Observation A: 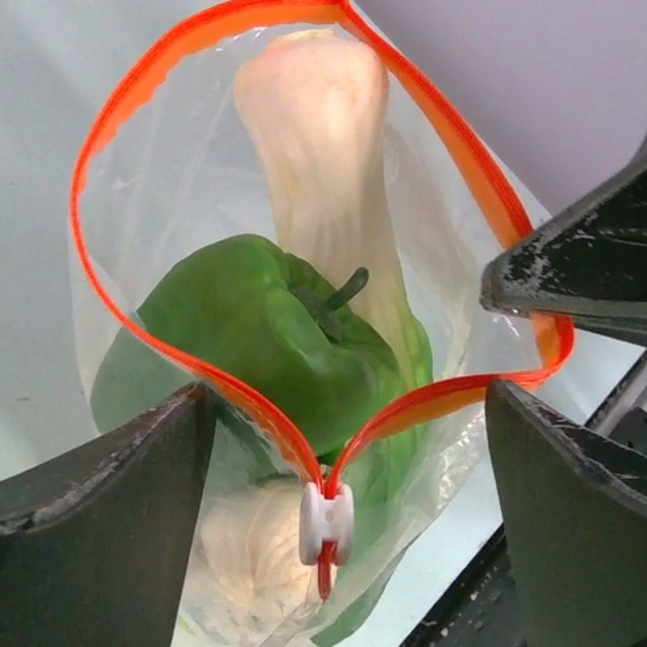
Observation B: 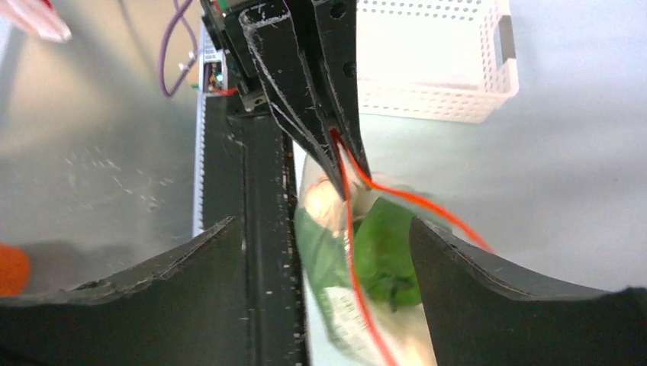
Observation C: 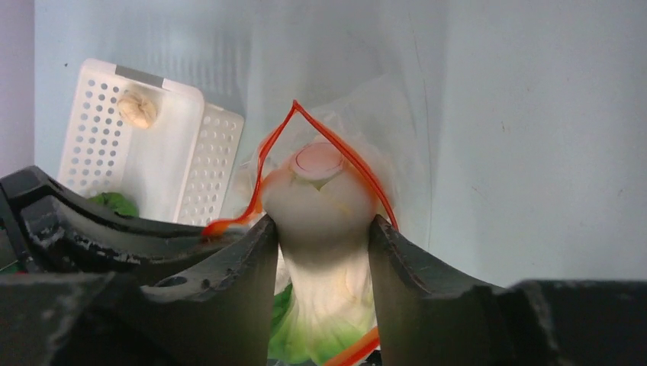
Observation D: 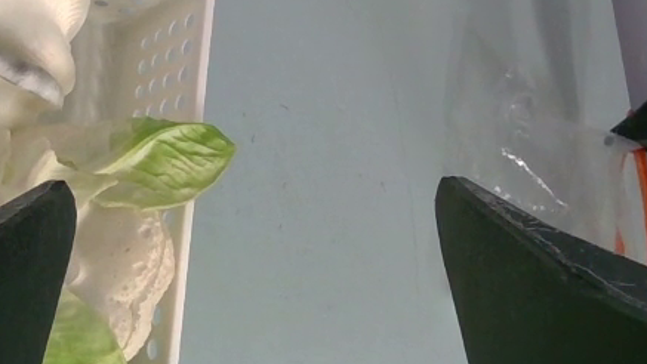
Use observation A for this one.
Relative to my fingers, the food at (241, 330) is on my left.
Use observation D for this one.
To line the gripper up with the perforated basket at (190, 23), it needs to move 34 mm to the left.
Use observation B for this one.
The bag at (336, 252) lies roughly 85 mm from the fingertips.
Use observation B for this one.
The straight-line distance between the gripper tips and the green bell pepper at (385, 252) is 79 mm.
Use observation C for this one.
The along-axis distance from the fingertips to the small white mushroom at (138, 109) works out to 269 mm.
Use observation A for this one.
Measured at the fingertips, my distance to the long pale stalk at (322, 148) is 78 mm.
